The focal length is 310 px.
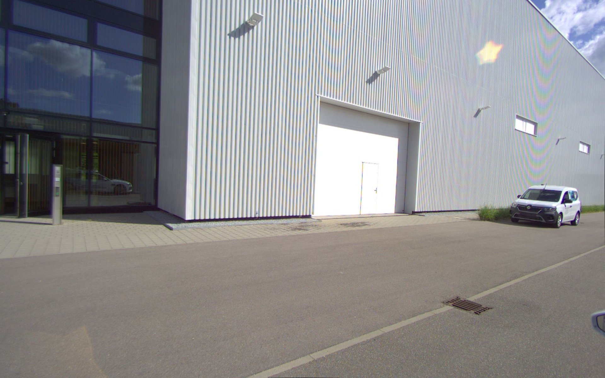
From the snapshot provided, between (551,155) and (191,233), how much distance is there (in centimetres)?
3197

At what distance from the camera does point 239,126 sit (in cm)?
962

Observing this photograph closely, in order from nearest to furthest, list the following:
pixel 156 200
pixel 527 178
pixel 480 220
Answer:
pixel 156 200 < pixel 480 220 < pixel 527 178

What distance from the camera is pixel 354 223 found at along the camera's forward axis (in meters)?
10.6

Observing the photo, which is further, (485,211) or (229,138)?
(485,211)

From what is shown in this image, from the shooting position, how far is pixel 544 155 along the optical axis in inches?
1033

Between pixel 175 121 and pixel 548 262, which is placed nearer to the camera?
pixel 548 262

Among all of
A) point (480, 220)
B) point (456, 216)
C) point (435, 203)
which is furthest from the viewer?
point (435, 203)

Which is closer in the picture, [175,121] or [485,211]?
[175,121]

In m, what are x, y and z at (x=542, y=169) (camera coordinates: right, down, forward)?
(20.14, -1.73, 26.25)

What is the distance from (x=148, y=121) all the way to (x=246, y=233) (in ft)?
21.9

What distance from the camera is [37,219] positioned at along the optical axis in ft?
27.8

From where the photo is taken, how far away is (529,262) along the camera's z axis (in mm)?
6863

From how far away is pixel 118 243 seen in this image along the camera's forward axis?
626cm

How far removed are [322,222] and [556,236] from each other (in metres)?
7.90

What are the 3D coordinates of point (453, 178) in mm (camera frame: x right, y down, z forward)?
(8439, -709, 17552)

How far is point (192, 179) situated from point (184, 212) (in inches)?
36.0

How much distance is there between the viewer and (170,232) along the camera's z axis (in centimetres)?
745

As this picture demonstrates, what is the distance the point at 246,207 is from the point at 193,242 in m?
3.30

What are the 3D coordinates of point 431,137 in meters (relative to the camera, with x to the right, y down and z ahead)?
(6.51, -2.67, 16.00)

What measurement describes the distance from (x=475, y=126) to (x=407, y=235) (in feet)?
43.2

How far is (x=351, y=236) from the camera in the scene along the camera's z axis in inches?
332

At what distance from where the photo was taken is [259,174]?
398 inches
